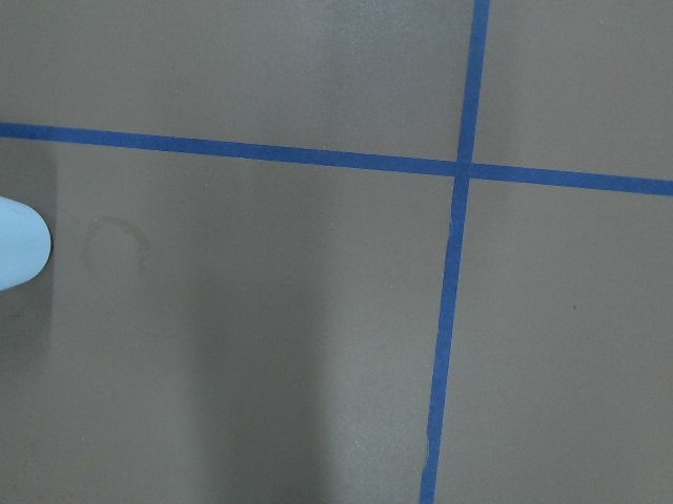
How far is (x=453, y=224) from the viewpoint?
32.5cm

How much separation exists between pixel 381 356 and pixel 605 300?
154mm

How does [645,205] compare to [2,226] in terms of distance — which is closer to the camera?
[2,226]

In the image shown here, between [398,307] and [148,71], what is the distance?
0.764 ft

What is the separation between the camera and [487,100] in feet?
1.049

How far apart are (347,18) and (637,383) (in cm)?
31.2

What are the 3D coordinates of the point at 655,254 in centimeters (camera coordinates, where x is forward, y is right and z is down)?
(32.0, 21.1, 0.3)

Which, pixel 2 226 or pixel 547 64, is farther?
pixel 547 64

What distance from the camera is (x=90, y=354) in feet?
1.116

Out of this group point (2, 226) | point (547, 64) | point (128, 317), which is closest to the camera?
point (2, 226)

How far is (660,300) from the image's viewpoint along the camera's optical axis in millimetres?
321

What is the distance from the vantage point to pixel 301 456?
33.7cm

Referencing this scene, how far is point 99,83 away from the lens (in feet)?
1.085

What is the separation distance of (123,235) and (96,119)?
3.23 inches

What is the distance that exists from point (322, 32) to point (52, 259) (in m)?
0.244

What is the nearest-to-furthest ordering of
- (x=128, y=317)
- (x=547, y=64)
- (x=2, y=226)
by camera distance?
(x=2, y=226), (x=547, y=64), (x=128, y=317)

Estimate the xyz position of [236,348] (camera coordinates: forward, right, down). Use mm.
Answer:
(336, -70, 68)

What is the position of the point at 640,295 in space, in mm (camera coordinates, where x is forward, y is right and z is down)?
(322, 202, 30)

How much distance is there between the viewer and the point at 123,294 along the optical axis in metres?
0.337

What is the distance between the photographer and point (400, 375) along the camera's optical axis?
332mm

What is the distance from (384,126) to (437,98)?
0.130 ft

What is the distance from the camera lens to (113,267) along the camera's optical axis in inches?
13.26
